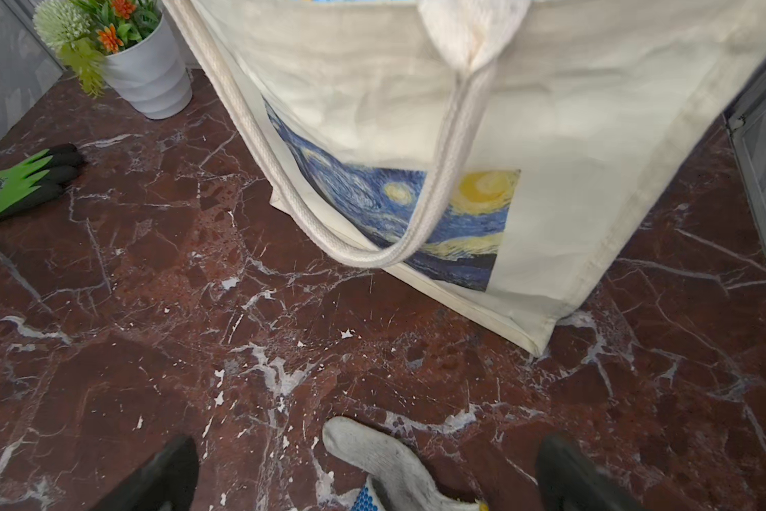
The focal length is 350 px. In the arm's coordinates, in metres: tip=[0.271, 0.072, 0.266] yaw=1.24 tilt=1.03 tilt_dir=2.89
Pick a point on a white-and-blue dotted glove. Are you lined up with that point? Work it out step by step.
White-and-blue dotted glove: at (405, 496)
Going straight down, the gripper lands at: (400, 473)
Offset right in the image ≈ 0.003 m
Offset up in the image ≈ -0.016 m
Image right, in the arm's axes = (cos(yaw), sin(yaw)) = (cos(1.24), sin(1.24)) = (0.325, 0.946)
Image up, in the arm's axes = (-sin(yaw), cos(yaw)) = (-0.946, 0.325)
Move = offset right · image right + offset up · image up = 0.003 · (0.325, 0.946) + (-0.016) · (-0.946, 0.325) = (0.016, -0.002) m
Target = tip + move = (0.271, 0.072) + (0.016, -0.002) = (0.287, 0.070) m
Distance to move = √(0.016² + (-0.002)²) = 0.016 m
Lined up (within 0.02 m)? 0.016 < 0.02, so yes
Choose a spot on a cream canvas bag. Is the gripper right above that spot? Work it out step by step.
Cream canvas bag: at (548, 120)
Going straight down, the gripper lands at: (400, 473)
Offset right in the image ≈ 0.083 m
Offset up in the image ≈ 0.125 m
Image right, in the arm's axes = (cos(yaw), sin(yaw)) = (cos(1.24), sin(1.24)) = (0.325, 0.946)
Image up, in the arm's axes = (-sin(yaw), cos(yaw)) = (-0.946, 0.325)
Move = offset right · image right + offset up · image up = 0.083 · (0.325, 0.946) + 0.125 · (-0.946, 0.325) = (-0.091, 0.119) m
Target = tip + move = (0.271, 0.072) + (-0.091, 0.119) = (0.180, 0.191) m
Distance to move = √((-0.091)² + 0.119²) = 0.150 m
Lined up (within 0.02 m)? 0.150 ≥ 0.02, so no
